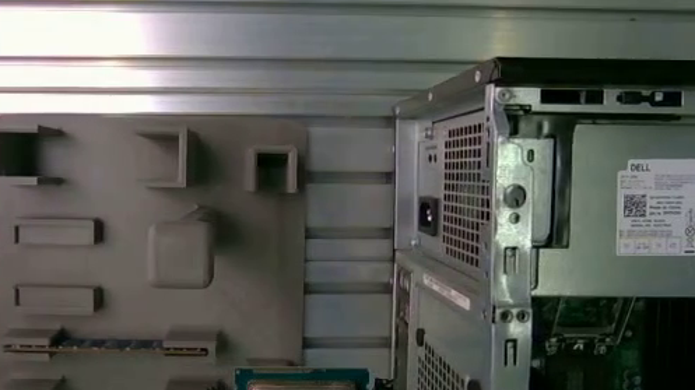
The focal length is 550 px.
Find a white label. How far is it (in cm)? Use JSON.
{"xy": [666, 195], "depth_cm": 24.0}
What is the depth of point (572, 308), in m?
0.384
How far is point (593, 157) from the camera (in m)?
0.238
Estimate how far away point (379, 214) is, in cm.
39.8
